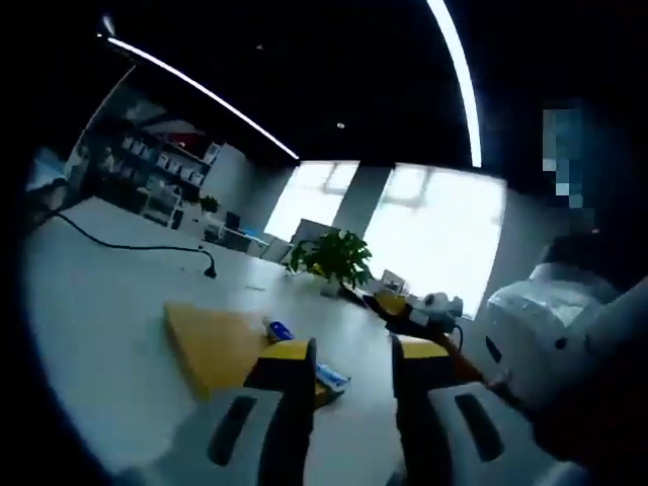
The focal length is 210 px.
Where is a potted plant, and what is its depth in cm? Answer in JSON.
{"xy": [338, 255], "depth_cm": 116.9}
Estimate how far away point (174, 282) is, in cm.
33.8
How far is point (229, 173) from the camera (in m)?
4.309
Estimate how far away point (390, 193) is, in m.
3.173
